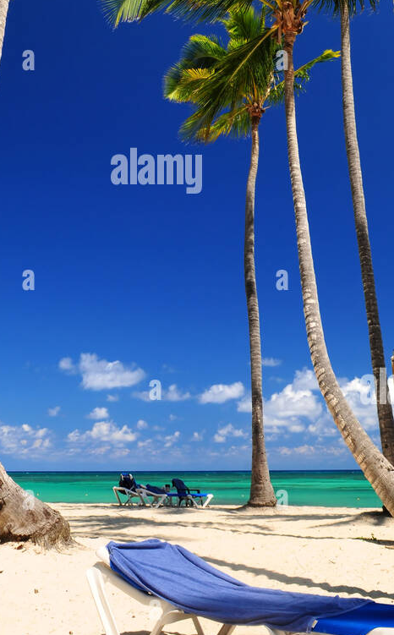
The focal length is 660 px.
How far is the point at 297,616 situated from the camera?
3.69 metres

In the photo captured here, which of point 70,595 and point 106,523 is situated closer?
point 70,595

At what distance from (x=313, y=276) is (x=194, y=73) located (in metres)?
7.84

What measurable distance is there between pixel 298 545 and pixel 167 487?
29.1 ft

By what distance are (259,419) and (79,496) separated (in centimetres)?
1753

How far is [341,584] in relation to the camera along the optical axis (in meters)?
6.95

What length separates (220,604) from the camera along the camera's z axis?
160 inches

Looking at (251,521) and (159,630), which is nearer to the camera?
(159,630)

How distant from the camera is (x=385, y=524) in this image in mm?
11316

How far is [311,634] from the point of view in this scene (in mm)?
5290

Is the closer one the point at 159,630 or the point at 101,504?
the point at 159,630

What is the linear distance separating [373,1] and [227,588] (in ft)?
35.1

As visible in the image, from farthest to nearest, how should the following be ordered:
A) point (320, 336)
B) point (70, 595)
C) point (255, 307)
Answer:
point (255, 307)
point (320, 336)
point (70, 595)

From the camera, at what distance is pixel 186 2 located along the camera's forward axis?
1151cm

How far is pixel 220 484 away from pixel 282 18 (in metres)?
48.5

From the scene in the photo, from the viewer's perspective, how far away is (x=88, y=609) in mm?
5738

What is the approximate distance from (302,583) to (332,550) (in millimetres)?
2071

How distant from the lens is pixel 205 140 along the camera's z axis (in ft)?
55.1

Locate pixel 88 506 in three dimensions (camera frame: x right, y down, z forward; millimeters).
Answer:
(-2597, 4361, 16407)

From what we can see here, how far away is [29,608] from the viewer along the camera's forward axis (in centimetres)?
565

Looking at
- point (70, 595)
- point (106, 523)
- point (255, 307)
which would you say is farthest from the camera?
point (255, 307)

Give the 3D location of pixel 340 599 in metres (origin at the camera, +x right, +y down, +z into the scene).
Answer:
(0.79, 1.53, 4.05)

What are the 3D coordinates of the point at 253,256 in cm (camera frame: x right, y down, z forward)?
(132, -149, 1570)
